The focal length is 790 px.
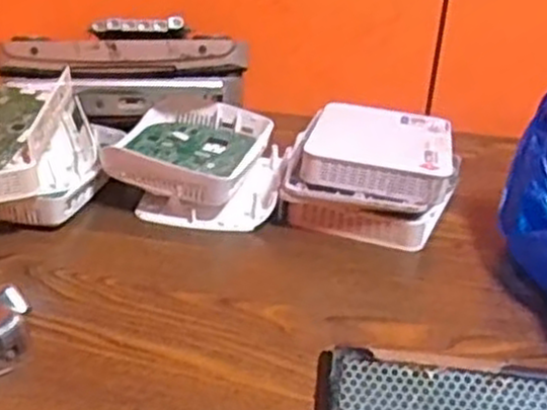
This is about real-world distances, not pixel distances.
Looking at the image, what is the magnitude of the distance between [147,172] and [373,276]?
0.209 meters

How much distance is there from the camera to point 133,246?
0.636 meters

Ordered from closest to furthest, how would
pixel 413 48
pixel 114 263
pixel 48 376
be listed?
pixel 48 376, pixel 114 263, pixel 413 48

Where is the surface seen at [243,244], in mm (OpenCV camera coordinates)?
(-26, 33, 661)

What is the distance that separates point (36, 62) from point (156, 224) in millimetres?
243

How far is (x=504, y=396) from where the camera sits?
1.063 feet

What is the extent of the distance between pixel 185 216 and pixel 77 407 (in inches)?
10.16

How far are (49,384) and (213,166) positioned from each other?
0.981 ft

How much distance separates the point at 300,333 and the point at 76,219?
0.240 metres

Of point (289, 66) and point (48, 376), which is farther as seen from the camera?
point (289, 66)

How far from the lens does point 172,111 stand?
0.810 metres

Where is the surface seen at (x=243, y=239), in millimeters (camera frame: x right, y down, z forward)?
(-26, 29, 667)

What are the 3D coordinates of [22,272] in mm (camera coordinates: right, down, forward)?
(-193, 52, 588)

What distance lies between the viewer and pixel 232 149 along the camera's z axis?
77.7 centimetres

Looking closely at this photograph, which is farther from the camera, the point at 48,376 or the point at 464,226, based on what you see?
the point at 464,226

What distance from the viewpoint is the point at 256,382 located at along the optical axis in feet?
1.623

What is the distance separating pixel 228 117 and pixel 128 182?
0.532 feet

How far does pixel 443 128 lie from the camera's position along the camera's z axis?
0.756 m

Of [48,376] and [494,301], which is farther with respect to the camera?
[494,301]

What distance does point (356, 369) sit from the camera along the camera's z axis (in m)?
0.332

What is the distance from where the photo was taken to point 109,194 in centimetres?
70.5

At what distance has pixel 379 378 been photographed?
32.8 cm

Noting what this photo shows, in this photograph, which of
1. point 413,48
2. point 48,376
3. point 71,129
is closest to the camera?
point 48,376
